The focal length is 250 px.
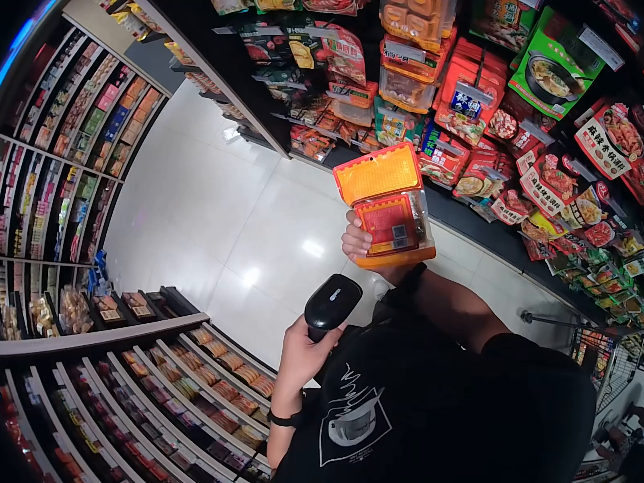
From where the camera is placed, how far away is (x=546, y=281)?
1159mm

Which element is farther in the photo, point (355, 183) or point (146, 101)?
point (146, 101)

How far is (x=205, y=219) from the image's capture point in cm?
190.8

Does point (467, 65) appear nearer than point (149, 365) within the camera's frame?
Yes

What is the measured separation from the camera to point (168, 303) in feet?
5.49

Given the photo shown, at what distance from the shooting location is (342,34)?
0.54 m

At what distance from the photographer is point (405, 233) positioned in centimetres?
43.8

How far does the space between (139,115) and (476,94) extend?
9.976 feet

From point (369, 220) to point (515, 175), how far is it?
2.380 feet

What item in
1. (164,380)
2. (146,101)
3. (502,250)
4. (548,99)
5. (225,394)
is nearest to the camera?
(548,99)

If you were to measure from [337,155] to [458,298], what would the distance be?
4.555ft

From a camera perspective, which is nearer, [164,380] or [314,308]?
[314,308]

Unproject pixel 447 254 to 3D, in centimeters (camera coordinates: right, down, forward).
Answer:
(81.3, 8.4, 146.1)

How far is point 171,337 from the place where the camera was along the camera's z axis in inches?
52.52

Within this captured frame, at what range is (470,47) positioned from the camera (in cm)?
49.0

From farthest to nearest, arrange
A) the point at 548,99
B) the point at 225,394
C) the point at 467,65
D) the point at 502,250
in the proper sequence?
the point at 502,250, the point at 225,394, the point at 467,65, the point at 548,99

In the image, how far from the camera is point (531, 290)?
1.24 m

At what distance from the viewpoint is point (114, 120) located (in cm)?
164.2

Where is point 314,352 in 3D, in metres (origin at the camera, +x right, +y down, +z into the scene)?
(-0.013, 0.171, 0.355)

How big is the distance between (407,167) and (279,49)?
0.83m

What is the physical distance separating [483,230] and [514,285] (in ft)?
1.54

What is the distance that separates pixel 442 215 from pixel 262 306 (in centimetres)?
142.7

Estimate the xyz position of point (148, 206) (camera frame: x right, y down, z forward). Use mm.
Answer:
(-1748, -353, 2022)
